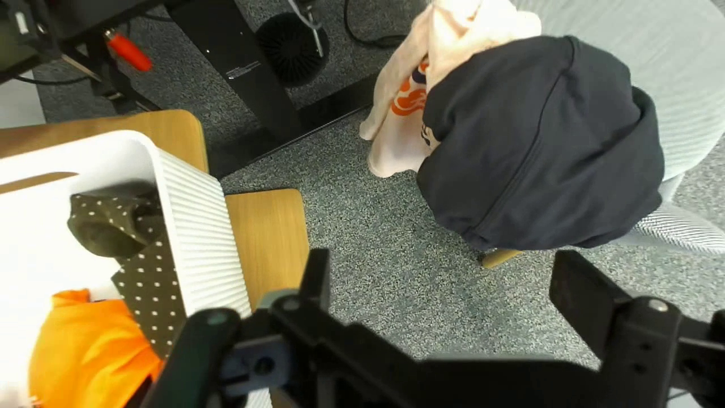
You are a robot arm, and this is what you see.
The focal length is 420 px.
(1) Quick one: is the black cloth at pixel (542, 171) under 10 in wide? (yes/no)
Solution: yes
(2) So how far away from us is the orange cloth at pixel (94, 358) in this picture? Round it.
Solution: Around 39 cm.
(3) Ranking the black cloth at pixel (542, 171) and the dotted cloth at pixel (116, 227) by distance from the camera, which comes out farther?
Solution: I'd go with the dotted cloth.
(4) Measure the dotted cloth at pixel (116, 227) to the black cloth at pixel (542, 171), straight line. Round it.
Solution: Roughly 38 cm.
